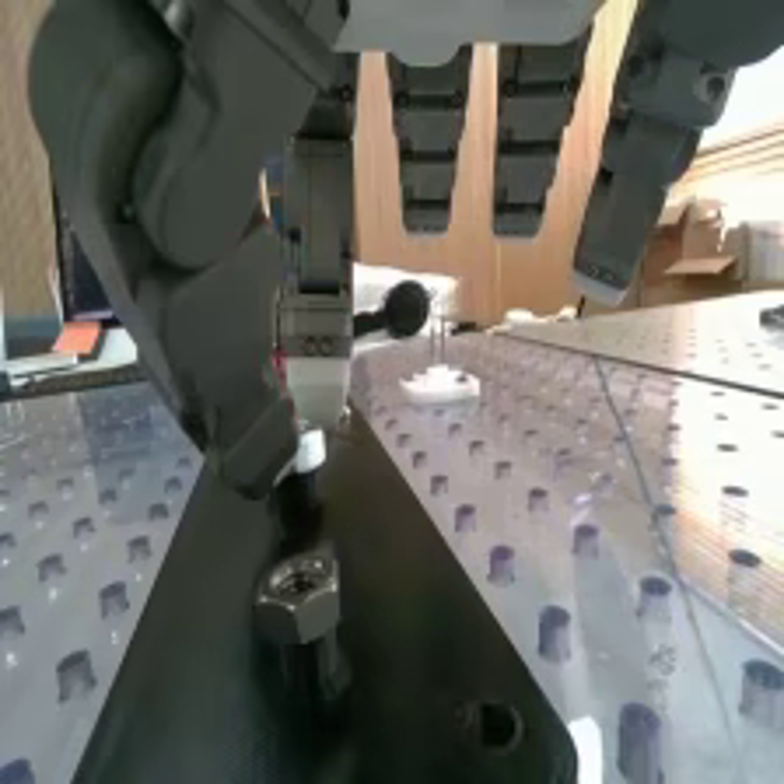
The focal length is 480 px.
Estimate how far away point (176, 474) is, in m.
0.209
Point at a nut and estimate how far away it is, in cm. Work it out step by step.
Pixel: (299, 603)
Opposite edges: (257, 598), (337, 598)
Size in pixels = 337 - 257 = 80 px
Physical size ≈ 1.3 cm
Distance from the camera = focal length × physical size / size in pixels = 480 × 1.3 / 80 = 7.8 cm
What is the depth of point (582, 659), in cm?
8.9
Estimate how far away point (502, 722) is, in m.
0.070
